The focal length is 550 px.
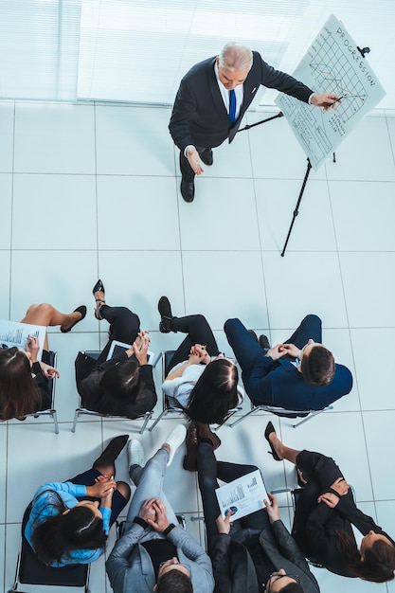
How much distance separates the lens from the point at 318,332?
3.54 metres

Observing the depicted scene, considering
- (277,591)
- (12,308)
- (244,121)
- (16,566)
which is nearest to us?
(277,591)

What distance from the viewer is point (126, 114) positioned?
14.5 ft

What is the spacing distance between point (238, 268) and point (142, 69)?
164cm

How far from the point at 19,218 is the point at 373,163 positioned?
9.51 feet

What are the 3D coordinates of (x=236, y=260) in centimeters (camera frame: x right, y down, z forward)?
(29, -27, 418)

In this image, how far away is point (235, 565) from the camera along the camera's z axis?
2.90 meters

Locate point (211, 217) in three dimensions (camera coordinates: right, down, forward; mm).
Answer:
(109, -608, 4262)

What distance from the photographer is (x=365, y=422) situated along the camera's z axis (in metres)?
3.93

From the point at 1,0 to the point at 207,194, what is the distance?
6.20ft

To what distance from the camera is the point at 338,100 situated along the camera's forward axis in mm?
3287

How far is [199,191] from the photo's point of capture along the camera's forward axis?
433cm

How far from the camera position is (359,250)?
4.40 metres

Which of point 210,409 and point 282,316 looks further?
point 282,316

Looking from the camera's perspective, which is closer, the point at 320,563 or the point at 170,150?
the point at 320,563

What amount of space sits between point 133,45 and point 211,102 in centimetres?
87

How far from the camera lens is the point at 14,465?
3463mm

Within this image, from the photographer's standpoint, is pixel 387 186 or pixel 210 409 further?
pixel 387 186

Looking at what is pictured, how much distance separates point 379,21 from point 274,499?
3.30 meters

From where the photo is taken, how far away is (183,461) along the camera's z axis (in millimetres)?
3633

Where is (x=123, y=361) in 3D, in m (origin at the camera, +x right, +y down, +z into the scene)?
(-0.39, 0.34, 2.92)

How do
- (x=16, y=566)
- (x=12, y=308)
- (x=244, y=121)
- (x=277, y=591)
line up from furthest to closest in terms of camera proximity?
1. (x=244, y=121)
2. (x=12, y=308)
3. (x=16, y=566)
4. (x=277, y=591)

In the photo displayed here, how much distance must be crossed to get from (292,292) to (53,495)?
2227mm
